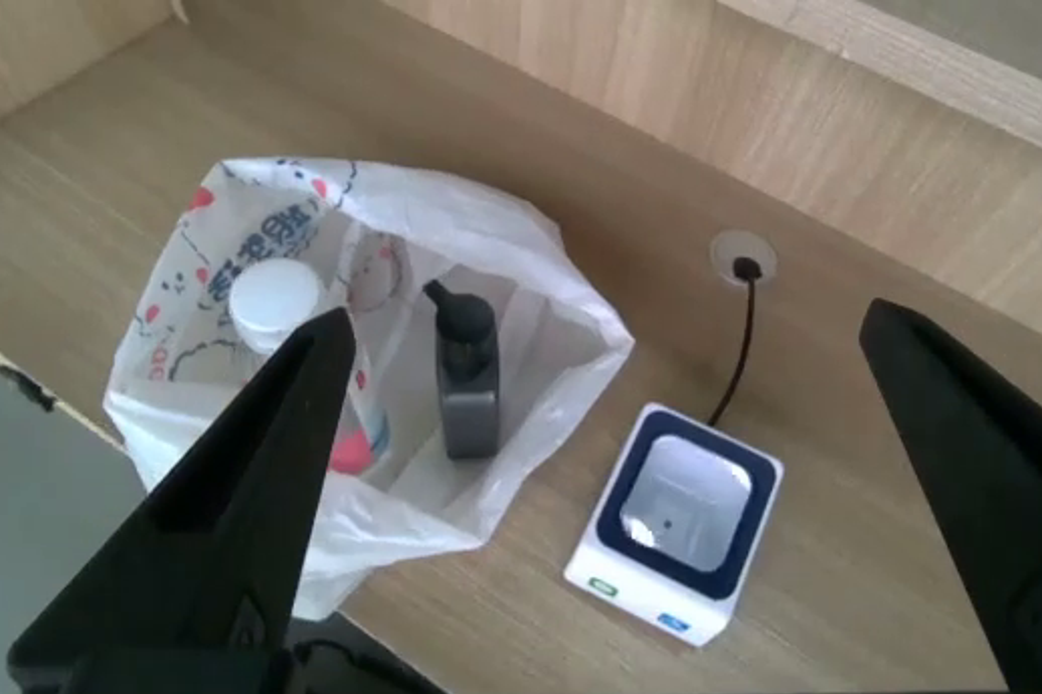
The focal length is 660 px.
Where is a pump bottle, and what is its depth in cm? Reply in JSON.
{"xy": [463, 383], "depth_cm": 36.0}
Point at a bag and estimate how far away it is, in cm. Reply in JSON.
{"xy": [540, 419], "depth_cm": 39.8}
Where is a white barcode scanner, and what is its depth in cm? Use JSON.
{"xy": [676, 524], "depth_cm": 37.1}
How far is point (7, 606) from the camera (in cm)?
100.6
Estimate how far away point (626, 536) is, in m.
0.367
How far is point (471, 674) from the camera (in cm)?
37.9
